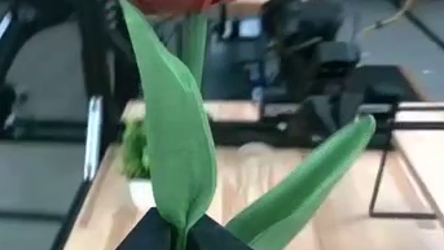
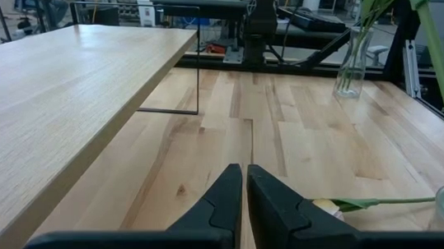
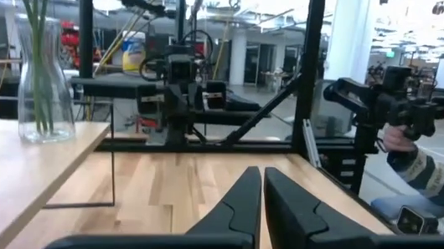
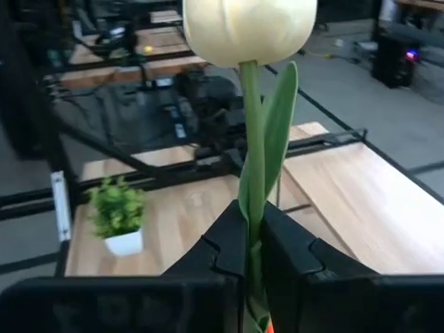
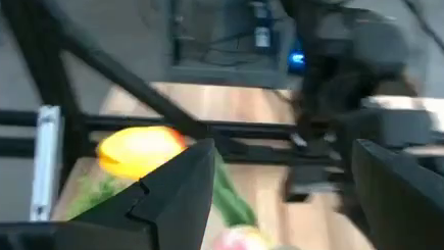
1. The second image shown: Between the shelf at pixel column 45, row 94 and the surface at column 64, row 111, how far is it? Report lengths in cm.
4 cm
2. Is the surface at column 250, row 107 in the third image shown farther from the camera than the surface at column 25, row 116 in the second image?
Yes
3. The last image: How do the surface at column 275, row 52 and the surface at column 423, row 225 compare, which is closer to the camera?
The surface at column 423, row 225
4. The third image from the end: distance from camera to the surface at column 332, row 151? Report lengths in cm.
79 cm
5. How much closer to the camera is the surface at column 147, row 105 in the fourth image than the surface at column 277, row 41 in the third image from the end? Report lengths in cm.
86 cm
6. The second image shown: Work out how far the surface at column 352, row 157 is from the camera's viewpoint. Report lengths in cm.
38 cm
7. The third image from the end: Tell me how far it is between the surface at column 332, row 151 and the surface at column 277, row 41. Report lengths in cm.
306 cm
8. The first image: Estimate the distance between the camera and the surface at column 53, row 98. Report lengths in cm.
284 cm
